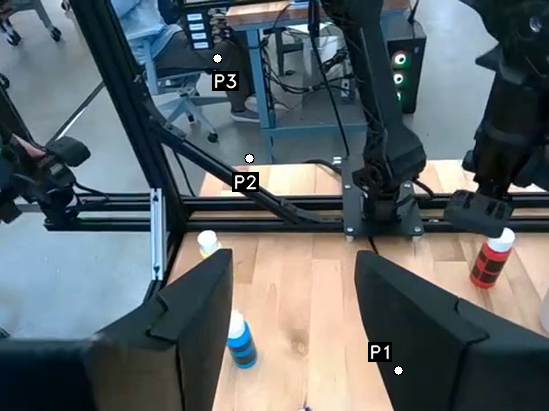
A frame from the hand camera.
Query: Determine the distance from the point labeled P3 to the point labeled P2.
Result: roughly 0.59 meters
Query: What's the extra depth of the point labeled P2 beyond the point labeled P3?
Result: roughly 0.33 meters
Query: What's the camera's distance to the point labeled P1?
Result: roughly 0.08 meters
